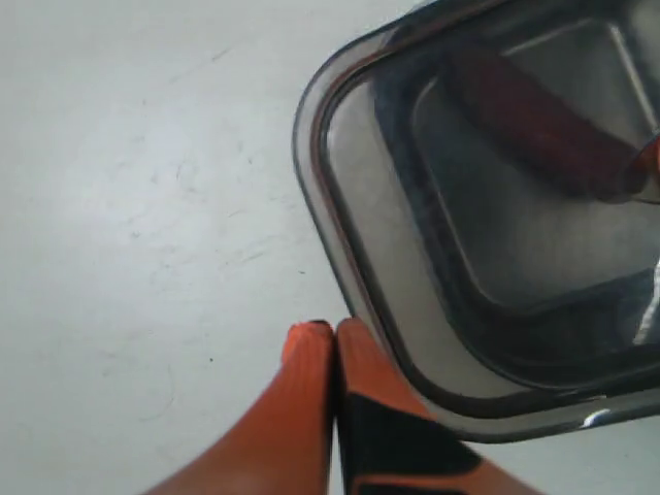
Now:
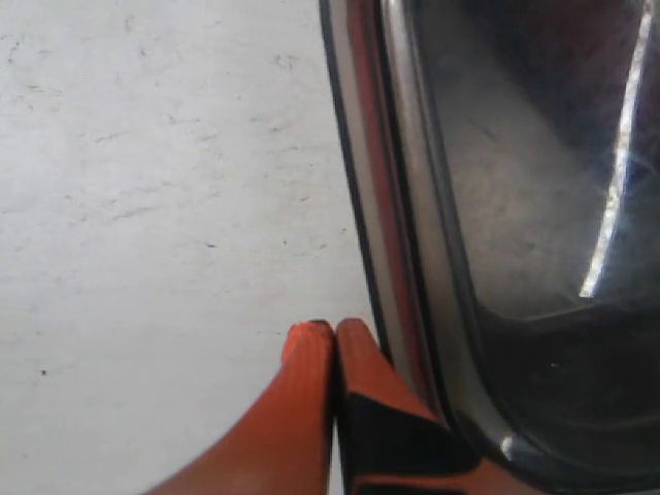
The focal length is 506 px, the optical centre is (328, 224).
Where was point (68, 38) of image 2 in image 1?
[209, 158]
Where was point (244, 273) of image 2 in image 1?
[324, 288]
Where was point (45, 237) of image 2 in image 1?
[205, 276]
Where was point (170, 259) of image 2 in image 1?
[278, 283]
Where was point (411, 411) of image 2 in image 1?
on the gripper
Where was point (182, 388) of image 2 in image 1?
hidden
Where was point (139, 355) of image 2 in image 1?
[265, 345]
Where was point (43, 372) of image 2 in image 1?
[210, 359]
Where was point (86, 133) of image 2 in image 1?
[223, 212]
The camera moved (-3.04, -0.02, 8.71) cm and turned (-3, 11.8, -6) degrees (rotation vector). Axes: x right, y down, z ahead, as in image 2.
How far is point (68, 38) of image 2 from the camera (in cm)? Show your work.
Match in image 1: (209, 158)
Lens distortion: small
With the camera's turn undone = (209, 158) rotated by (3, -11.8, 6) degrees = (100, 106)
Disparity in y = 106 - 38 = 68 px
Pixels from centre = 106 - 224 = -118 px
Depth = (focal length * move down - pixels from centre * move ahead) / disparity = (506 * (-0.02) - (-118) * 8.71) / 68 = (-10.12 - (-1027.78)) / 68 = 1017.66 / 68 = 15.0 cm
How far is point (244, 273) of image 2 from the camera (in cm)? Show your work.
Match in image 1: (324, 288)
Lens distortion: small
With the camera's turn undone = (324, 288) rotated by (3, -11.8, 6) degrees = (213, 256)
Disparity in x = 213 - 244 = -31 px
Pixels from centre = 213 - 328 = -115 px
Depth = (focal length * move right - pixels from centre * move ahead) / disparity = (506 * (-3.04) - (-115) * 8.71) / (-31) = (-1538.24 - (-1001.65)) / (-31) = -536.59 / (-31) = 17.3 cm
